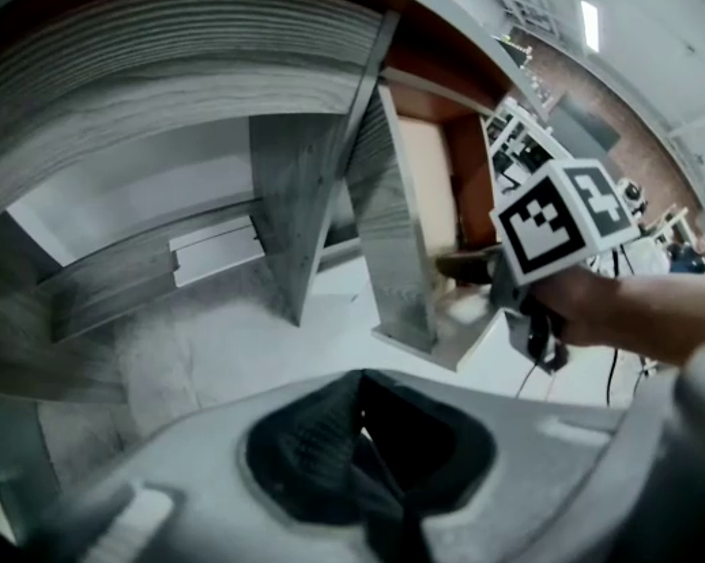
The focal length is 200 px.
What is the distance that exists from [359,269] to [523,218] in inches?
16.66

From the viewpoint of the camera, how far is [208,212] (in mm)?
378

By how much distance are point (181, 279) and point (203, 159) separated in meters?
0.277

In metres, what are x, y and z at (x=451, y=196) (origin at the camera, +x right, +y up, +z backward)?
(0.140, 0.119, -0.260)

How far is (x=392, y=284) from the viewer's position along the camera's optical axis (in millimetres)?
189

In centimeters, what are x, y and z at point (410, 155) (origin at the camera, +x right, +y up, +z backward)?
(6.7, 14.5, -20.8)

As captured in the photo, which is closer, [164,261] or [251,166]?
[164,261]

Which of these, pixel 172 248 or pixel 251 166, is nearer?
pixel 172 248

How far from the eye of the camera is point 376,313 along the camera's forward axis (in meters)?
0.747

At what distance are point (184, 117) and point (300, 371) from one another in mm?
635

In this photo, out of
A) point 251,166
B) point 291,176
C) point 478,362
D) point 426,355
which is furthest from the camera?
point 478,362

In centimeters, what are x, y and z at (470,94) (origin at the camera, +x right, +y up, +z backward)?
(11.9, 18.6, -14.2)

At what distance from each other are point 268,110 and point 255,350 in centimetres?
62.3

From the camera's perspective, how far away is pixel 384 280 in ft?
0.645

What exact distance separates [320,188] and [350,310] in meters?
0.560

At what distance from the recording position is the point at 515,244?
12.6cm

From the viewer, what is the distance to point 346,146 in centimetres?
14.8

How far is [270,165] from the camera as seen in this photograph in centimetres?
31.2

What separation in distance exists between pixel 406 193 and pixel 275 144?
0.243 meters

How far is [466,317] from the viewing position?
215 mm

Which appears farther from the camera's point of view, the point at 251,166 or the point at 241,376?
the point at 241,376

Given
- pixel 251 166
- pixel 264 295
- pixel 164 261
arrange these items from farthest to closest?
1. pixel 264 295
2. pixel 251 166
3. pixel 164 261

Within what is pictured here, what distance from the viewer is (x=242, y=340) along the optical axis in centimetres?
57.5
